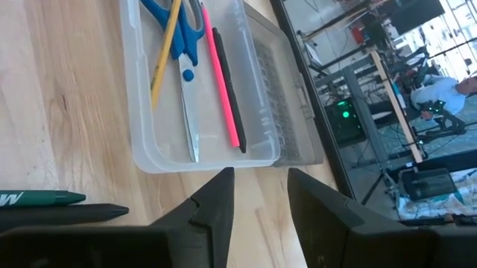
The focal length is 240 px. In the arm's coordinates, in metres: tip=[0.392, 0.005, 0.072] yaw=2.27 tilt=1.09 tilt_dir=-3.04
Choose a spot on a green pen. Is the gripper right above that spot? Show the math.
Green pen: pixel (16, 197)
Going straight down, the gripper lands at: (154, 203)
Offset right in the image ≈ -0.072 m
Offset up in the image ≈ -0.010 m, ignoring height (the point only appears above the landing spot because of the viewpoint)
Image right, in the arm's axes = (cos(yaw), sin(yaw)) = (cos(2.27), sin(2.27)) = (-0.644, 0.765)
Image up, in the arm's axes = (-sin(yaw), cos(yaw)) = (-0.765, -0.644)
Move = offset right * image right + offset up * image up = -0.072 * (-0.644, 0.765) + (-0.010) * (-0.765, -0.644) = (0.054, -0.049) m
New position = tip + move = (0.392, 0.005) + (0.054, -0.049) = (0.446, -0.044) m
Distance to move = sqrt(0.054^2 + (-0.049)^2) = 0.073 m
Lined up (within 0.02 m)? 0.073 >= 0.02, so no
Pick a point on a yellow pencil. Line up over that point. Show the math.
Yellow pencil: pixel (158, 75)
Going straight down, the gripper lands at: (154, 203)
Offset right in the image ≈ -0.021 m
Offset up in the image ≈ 0.092 m
Image right, in the arm's axes = (cos(yaw), sin(yaw)) = (cos(2.27), sin(2.27)) = (-0.644, 0.765)
Image up, in the arm's axes = (-sin(yaw), cos(yaw)) = (-0.765, -0.644)
Move = offset right * image right + offset up * image up = -0.021 * (-0.644, 0.765) + 0.092 * (-0.765, -0.644) = (-0.057, -0.075) m
New position = tip + move = (0.392, 0.005) + (-0.057, -0.075) = (0.335, -0.070) m
Distance to move = sqrt((-0.057)^2 + (-0.075)^2) = 0.094 m
Lined up to begin with (within 0.02 m)? 0.094 >= 0.02, so no
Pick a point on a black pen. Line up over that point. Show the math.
Black pen: pixel (218, 38)
Going straight down, the gripper lands at: (154, 203)
Offset right in the image ≈ 0.036 m
Offset up in the image ≈ 0.180 m
Image right, in the arm's axes = (cos(yaw), sin(yaw)) = (cos(2.27), sin(2.27)) = (-0.644, 0.765)
Image up, in the arm's axes = (-sin(yaw), cos(yaw)) = (-0.765, -0.644)
Move = offset right * image right + offset up * image up = 0.036 * (-0.644, 0.765) + 0.180 * (-0.765, -0.644) = (-0.161, -0.088) m
New position = tip + move = (0.392, 0.005) + (-0.161, -0.088) = (0.231, -0.083) m
Distance to move = sqrt((-0.161)^2 + (-0.088)^2) = 0.183 m
Lined up to begin with (within 0.02 m)? 0.183 >= 0.02, so no
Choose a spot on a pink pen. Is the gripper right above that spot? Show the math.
Pink pen: pixel (214, 56)
Going straight down, the gripper lands at: (154, 203)
Offset right in the image ≈ 0.036 m
Offset up in the image ≈ 0.154 m
Image right, in the arm's axes = (cos(yaw), sin(yaw)) = (cos(2.27), sin(2.27)) = (-0.644, 0.765)
Image up, in the arm's axes = (-sin(yaw), cos(yaw)) = (-0.765, -0.644)
Move = offset right * image right + offset up * image up = 0.036 * (-0.644, 0.765) + 0.154 * (-0.765, -0.644) = (-0.141, -0.072) m
New position = tip + move = (0.392, 0.005) + (-0.141, -0.072) = (0.251, -0.067) m
Distance to move = sqrt((-0.141)^2 + (-0.072)^2) = 0.158 m
Lined up (within 0.02 m)? 0.158 >= 0.02, so no
